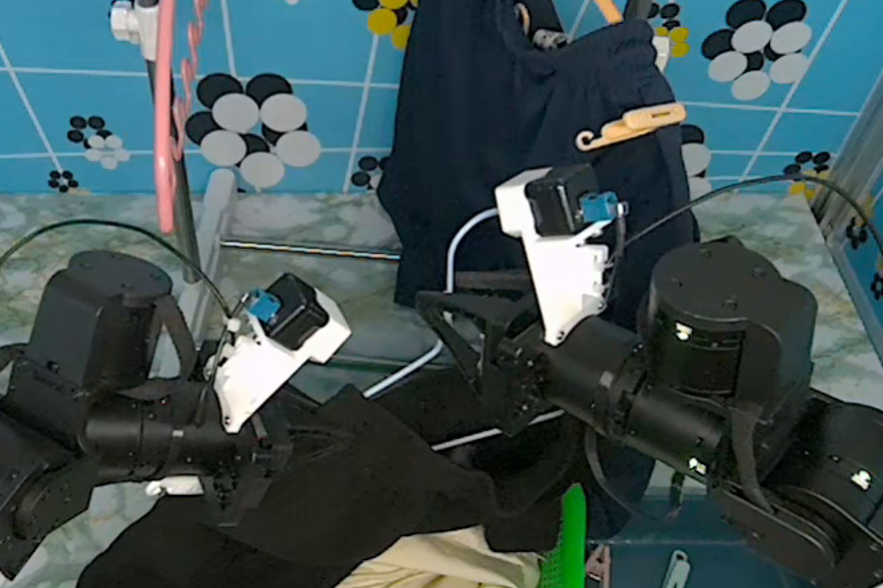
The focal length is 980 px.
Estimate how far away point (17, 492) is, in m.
0.461
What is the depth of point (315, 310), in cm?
54.8
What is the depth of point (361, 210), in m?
1.231
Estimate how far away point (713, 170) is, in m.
1.216
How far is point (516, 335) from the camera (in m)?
0.542
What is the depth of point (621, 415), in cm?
51.6
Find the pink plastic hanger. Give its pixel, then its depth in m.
(165, 161), 0.709 m
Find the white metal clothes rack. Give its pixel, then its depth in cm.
(201, 196), 119.1 cm
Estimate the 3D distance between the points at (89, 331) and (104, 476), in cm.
10.2
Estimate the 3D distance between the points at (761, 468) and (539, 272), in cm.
14.6
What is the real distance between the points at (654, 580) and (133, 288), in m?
0.637
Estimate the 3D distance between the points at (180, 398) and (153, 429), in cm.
2.5
